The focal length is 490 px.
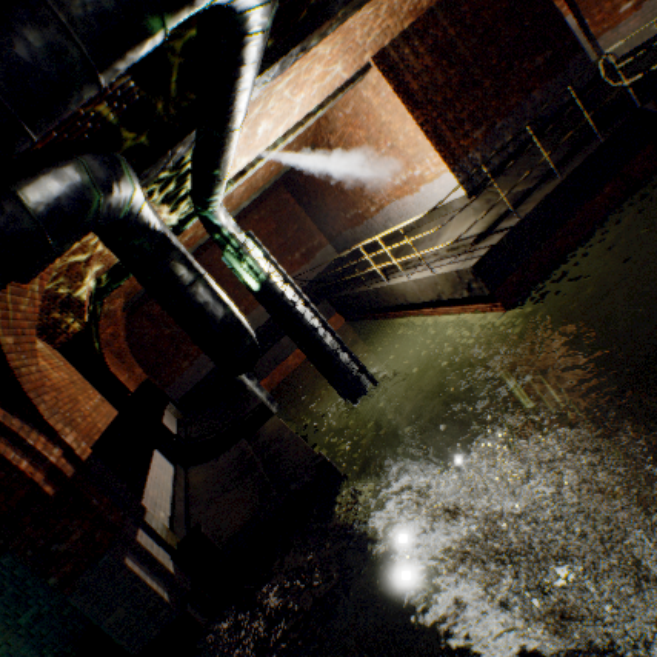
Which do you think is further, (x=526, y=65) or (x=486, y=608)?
(x=526, y=65)

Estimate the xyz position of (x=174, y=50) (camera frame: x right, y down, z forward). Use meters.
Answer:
(-1.47, -2.60, 4.80)

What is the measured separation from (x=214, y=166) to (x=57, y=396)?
4.17 m

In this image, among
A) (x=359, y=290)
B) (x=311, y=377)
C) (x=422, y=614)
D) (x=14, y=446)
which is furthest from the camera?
(x=311, y=377)

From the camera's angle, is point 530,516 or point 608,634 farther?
point 530,516

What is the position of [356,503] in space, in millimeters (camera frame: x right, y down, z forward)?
(303, 2003, 5456)

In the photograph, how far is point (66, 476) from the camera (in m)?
5.08

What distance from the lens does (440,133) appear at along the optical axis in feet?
40.1

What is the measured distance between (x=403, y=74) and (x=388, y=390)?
11586 millimetres

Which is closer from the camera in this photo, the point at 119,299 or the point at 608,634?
the point at 608,634

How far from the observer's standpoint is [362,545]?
493 cm

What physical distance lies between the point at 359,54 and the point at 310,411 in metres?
12.3

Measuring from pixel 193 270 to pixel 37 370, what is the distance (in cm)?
247

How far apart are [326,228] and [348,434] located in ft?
27.9

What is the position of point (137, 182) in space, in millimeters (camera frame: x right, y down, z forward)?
(-1655, -1241, 4265)

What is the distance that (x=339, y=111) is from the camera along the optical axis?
14.2 metres

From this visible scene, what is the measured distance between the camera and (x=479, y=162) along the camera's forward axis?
1252 cm

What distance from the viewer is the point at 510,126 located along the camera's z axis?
12.8 meters

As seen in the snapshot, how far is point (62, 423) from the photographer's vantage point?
567cm

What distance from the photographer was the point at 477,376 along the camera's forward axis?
13.4m

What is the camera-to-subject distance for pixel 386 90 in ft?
39.4

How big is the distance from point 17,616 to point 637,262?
12584 millimetres

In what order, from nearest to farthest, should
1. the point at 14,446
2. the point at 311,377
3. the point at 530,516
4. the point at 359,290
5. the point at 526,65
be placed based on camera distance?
the point at 14,446, the point at 530,516, the point at 526,65, the point at 359,290, the point at 311,377
